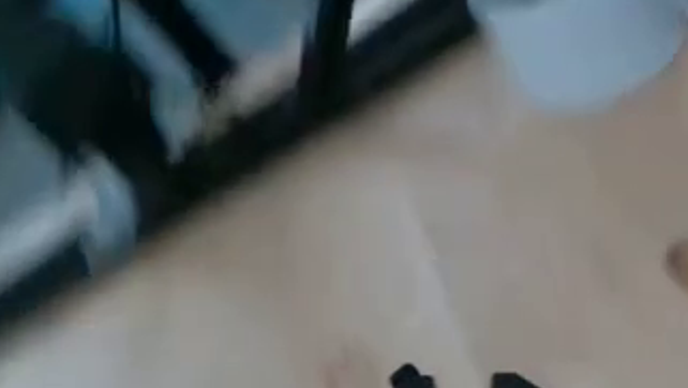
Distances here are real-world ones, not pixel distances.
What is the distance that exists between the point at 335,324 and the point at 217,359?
8.4 centimetres

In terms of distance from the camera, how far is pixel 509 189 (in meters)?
0.37

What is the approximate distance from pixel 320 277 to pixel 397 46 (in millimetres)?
192

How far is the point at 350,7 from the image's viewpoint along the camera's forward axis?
47.5cm

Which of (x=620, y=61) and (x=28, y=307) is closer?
(x=620, y=61)

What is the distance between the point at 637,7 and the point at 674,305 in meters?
0.16

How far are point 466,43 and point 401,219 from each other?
6.27 inches

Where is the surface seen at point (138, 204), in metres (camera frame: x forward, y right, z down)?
(0.571, -0.164, 0.010)

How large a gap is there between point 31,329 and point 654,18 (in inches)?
20.12

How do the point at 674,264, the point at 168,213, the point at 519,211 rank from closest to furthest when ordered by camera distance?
the point at 674,264 < the point at 519,211 < the point at 168,213

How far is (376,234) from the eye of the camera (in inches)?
16.04

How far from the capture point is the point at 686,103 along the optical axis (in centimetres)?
34.0

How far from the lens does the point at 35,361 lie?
21.05 inches

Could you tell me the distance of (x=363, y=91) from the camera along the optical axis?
0.51m

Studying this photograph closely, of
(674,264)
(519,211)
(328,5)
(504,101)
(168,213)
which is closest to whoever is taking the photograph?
(674,264)

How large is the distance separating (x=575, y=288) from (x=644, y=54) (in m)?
0.14

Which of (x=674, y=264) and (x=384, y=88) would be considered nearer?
(x=674, y=264)

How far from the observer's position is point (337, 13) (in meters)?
0.47

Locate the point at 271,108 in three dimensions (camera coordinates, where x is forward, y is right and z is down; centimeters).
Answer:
(54.8, -5.5, -6.4)

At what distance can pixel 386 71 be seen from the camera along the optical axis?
505 millimetres

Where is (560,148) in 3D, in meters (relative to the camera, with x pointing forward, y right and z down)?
(0.369, 0.116, -0.024)

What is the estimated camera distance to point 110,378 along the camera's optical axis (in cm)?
46.2

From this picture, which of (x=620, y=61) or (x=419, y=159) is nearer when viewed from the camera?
(x=620, y=61)
